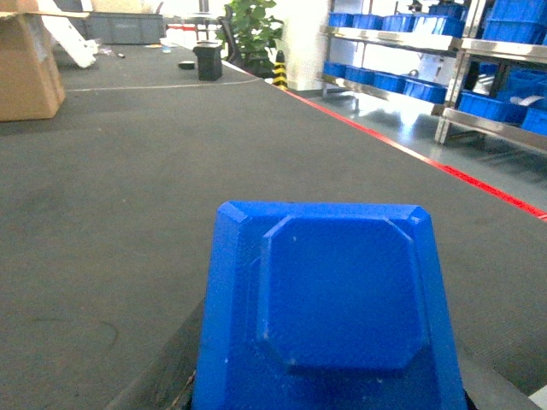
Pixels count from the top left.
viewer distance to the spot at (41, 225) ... 19 inches
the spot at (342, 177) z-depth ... 27 inches
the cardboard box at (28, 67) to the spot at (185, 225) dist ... 28 inches
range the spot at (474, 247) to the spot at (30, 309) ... 22 inches
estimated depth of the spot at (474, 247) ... 19 inches
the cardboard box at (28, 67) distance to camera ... 34 inches
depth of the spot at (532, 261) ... 18 inches
